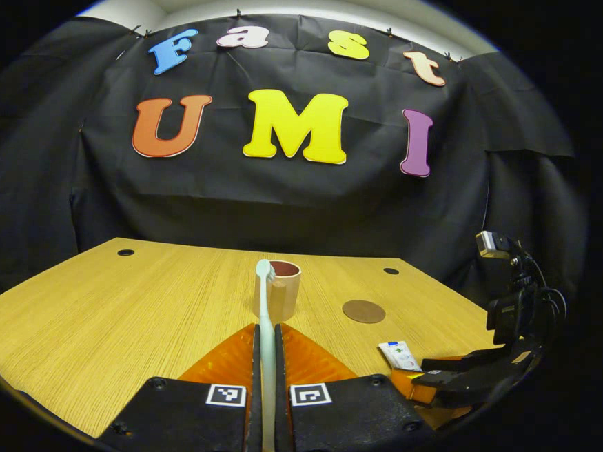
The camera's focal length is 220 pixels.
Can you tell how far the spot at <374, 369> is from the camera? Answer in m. 0.238 meters
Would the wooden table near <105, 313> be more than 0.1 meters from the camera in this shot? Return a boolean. true
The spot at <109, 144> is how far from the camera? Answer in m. 0.527 meters
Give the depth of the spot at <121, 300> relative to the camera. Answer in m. 0.277 meters
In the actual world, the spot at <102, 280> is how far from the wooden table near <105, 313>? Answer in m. 0.141 meters
